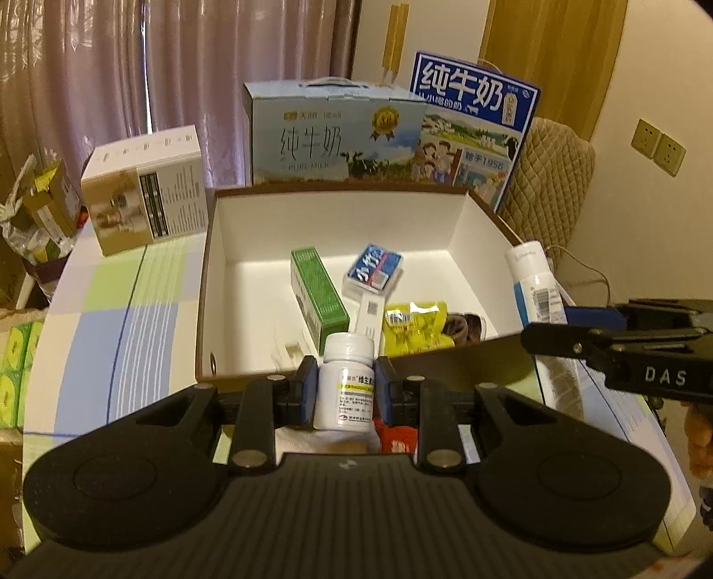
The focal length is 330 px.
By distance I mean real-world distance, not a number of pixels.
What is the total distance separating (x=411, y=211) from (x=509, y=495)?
0.42 meters

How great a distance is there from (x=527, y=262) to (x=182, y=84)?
1384mm

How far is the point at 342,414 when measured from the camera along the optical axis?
4.85 inches

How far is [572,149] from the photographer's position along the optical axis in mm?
691

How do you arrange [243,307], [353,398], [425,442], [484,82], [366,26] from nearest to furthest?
[425,442] → [353,398] → [243,307] → [484,82] → [366,26]

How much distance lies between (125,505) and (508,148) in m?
0.65

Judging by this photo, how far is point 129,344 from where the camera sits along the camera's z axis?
32.0cm

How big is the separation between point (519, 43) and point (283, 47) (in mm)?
920

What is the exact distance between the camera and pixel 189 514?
4.1cm

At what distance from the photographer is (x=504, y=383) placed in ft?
1.10

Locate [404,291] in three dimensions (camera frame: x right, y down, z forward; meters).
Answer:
(0.074, 0.011, 0.439)

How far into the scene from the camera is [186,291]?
1.278 feet

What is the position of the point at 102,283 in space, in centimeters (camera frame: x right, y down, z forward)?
(-34.4, 0.0, 37.4)

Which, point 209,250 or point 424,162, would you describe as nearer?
point 209,250

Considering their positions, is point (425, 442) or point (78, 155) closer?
point (425, 442)

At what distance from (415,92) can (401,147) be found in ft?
0.38

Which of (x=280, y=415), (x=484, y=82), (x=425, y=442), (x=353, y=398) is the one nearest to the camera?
(x=425, y=442)

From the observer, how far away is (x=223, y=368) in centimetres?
29.0

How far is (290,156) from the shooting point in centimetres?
45.0

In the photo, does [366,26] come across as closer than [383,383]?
No

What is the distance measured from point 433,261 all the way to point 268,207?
0.25 m

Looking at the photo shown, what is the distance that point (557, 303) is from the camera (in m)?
0.18

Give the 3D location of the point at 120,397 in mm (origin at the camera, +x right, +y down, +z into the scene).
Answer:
(-239, 120, 274)
